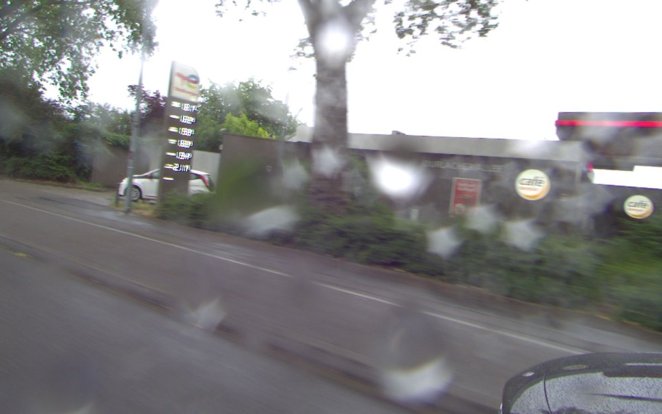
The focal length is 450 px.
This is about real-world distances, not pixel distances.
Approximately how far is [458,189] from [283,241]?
13.5 meters

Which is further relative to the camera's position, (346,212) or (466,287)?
(346,212)

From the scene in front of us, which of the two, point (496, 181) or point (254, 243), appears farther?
point (496, 181)

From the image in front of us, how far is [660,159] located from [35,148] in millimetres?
29923

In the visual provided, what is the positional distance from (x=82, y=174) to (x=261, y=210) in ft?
47.8

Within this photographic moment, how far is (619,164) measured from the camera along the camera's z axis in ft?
92.2

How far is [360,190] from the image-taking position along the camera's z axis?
12.5 metres

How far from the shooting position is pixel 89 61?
87.4ft

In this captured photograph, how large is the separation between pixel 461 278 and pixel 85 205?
10660 mm

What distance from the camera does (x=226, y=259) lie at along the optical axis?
25.1ft

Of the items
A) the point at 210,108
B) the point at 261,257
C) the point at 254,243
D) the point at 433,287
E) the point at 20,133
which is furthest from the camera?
the point at 210,108

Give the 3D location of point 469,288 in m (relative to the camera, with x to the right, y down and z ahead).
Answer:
(2.35, 1.33, 7.67)

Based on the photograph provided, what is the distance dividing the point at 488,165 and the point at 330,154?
1230 centimetres

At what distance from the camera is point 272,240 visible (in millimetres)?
9972

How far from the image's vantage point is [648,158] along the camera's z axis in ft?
75.3

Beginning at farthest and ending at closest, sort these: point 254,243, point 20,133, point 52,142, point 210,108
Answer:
point 210,108 > point 52,142 > point 20,133 > point 254,243

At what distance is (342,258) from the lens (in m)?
8.99

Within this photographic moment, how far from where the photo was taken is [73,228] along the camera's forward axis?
8906mm

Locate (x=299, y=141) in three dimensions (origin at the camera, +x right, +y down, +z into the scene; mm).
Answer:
(-1630, -3288, 23332)

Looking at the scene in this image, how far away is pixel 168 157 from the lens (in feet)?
42.9

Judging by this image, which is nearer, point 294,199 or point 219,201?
point 219,201

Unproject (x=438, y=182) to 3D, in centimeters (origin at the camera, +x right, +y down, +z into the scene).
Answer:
(521, -114, 2175)

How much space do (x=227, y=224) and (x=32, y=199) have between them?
21.6 ft
